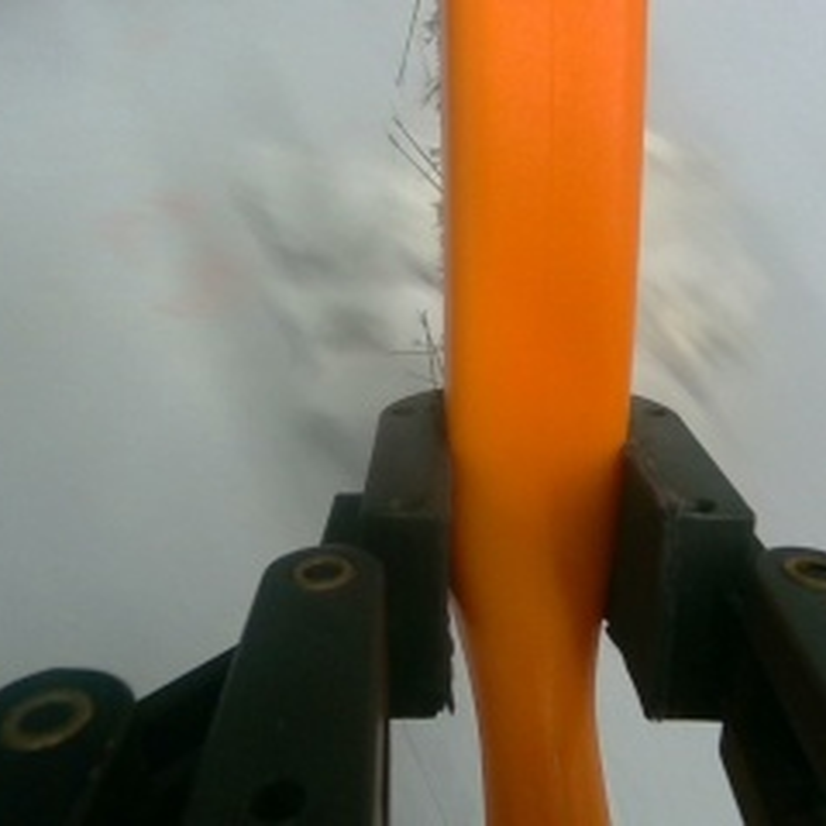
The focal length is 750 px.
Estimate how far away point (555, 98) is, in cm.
8.0
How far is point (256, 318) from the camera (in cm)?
23.4
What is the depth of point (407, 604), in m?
0.077
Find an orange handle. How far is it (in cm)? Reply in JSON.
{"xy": [545, 56], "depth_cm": 7.9}
